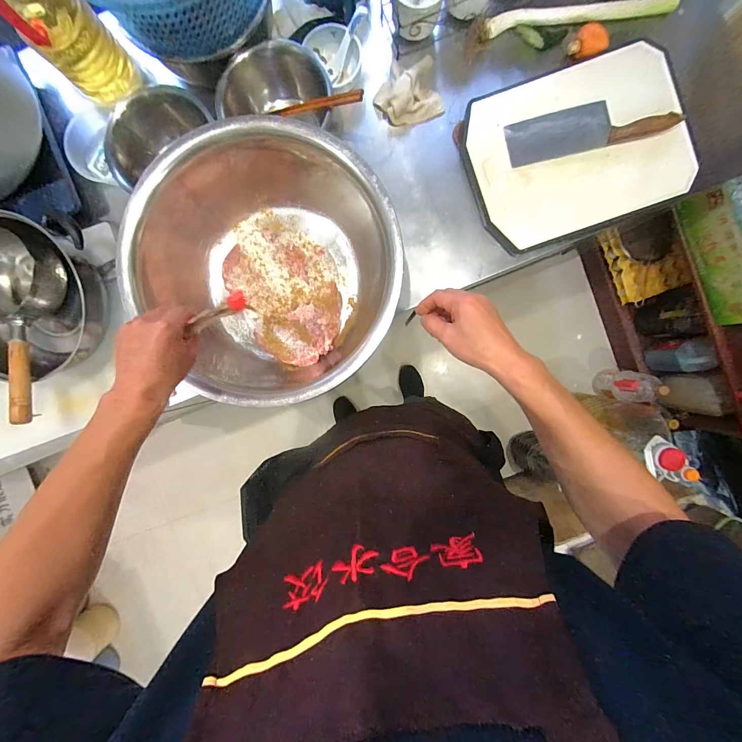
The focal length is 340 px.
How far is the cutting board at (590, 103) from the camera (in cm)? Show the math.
Edge pixels: (471, 185), (683, 109)
Actual size ≈ 41.6 cm
Apparent size = √((683 - 471)² + (185 - 109)²) = 225 px
Depth = focal length · actual size / apparent size = 340 · 41.6 / 225 = 62.9 cm
